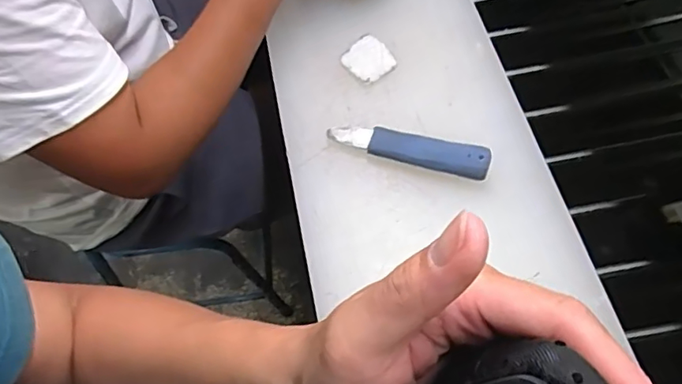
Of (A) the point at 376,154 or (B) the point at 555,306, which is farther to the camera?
(A) the point at 376,154

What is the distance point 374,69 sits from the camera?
58.2 centimetres

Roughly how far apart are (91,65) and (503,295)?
37.9cm

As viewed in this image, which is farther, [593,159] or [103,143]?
[593,159]

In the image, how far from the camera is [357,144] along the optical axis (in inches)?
21.16

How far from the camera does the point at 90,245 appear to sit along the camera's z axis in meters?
0.72

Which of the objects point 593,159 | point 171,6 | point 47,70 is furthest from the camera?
point 171,6

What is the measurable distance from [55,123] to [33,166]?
19.1cm

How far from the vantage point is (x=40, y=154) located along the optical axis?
0.45 meters

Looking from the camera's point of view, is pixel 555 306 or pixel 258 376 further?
pixel 258 376

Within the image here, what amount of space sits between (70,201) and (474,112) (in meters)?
0.47

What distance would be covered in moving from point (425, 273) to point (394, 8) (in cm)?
51.9

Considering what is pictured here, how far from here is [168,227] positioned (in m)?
0.73

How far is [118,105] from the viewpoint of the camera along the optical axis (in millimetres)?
462

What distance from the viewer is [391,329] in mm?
192

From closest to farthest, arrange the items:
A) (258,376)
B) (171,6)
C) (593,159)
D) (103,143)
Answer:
1. (258,376)
2. (103,143)
3. (593,159)
4. (171,6)

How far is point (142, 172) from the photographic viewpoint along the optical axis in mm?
506

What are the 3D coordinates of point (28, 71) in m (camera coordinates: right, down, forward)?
(-0.235, -0.090, 0.408)

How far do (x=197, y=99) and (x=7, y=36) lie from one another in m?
0.16

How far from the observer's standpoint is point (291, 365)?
0.850 feet

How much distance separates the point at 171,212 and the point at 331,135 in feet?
0.93

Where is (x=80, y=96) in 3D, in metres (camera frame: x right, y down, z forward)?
(-0.207, -0.076, 0.434)

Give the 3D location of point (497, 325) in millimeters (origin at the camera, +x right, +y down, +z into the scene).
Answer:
(58, 49, 201)
